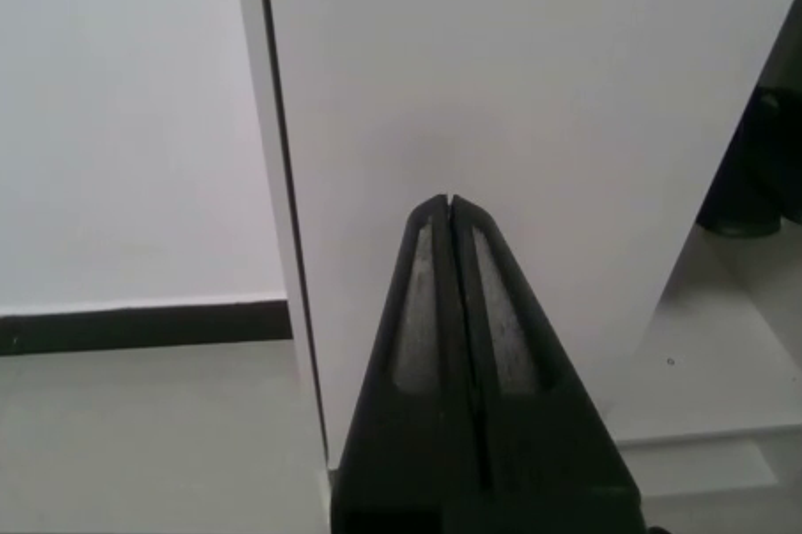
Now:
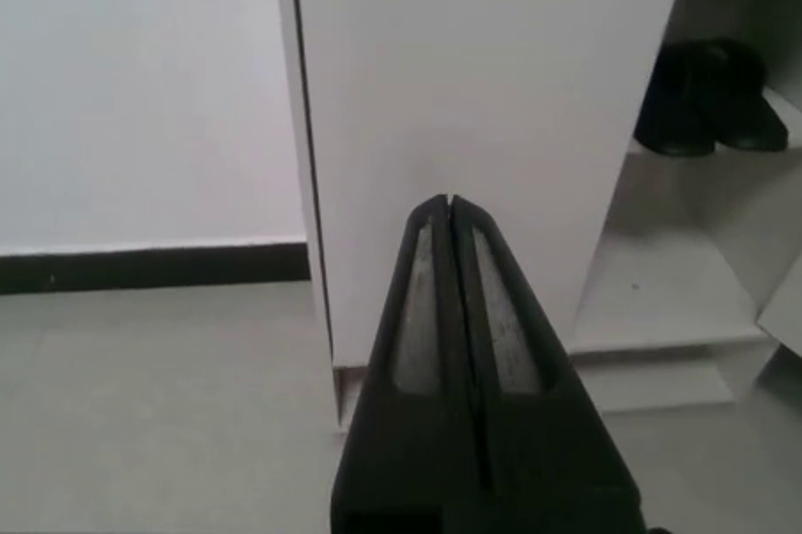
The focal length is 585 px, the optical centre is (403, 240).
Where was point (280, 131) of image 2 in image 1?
[267, 184]
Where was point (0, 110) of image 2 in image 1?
out of view
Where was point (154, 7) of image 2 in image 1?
[118, 50]
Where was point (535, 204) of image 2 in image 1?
[568, 303]
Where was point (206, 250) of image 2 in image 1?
[186, 309]
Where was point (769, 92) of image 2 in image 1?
out of view
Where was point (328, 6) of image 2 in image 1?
[311, 90]
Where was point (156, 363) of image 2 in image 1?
[129, 440]
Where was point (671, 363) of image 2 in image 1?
[708, 441]
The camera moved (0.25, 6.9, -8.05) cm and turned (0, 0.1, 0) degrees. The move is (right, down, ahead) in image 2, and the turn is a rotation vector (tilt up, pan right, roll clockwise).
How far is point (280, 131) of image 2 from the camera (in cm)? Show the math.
Same point in image 1: (267, 184)
Lens distortion: small
Without the rotation = (267, 184) rotated by (0, -0.1, 0) degrees = (266, 184)
Parallax in y = 184 − 131 = 53 px
Pixels from centre = 184 − 240 = -56 px
Depth = (focal length × move down − pixels from centre × move ahead) / parallax = (585 × 6.9 − (-56) × (-8.05)) / 53 = (4036.5 − 450.8) / 53 = 3585.7 / 53 = 67.7 cm
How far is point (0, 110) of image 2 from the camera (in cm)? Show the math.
Same point in image 1: out of view, so can't triangulate
Estimated depth ≈ 62.6 cm
